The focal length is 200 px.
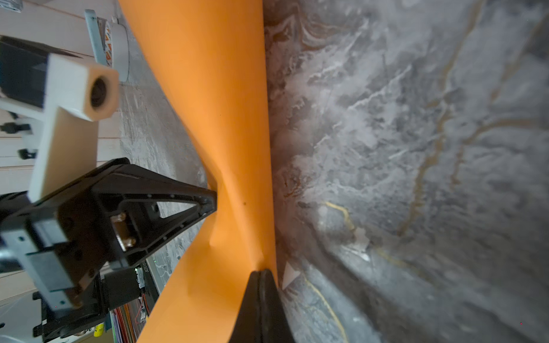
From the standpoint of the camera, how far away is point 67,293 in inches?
4.08

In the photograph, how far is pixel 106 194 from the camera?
117 millimetres

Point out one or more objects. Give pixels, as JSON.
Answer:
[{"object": "paper", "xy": [211, 86]}]

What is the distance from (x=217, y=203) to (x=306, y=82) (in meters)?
0.099

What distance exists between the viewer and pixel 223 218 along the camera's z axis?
0.456ft

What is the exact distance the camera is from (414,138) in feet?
0.229

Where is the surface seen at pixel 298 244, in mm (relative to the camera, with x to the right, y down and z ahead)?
(13, 37, 110)

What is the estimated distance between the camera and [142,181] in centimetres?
12.5

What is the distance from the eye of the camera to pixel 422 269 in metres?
0.073

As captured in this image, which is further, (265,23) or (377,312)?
(265,23)

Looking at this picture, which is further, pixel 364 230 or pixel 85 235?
pixel 85 235

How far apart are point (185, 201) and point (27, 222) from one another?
0.076 m

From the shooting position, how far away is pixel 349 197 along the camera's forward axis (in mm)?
88

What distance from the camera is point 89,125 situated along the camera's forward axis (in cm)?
12.6

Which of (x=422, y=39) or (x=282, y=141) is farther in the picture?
(x=282, y=141)

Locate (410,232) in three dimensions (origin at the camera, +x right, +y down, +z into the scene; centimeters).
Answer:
(4.8, 2.0, 7.4)

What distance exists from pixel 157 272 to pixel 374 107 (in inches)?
15.90

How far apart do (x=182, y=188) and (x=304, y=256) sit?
90 mm
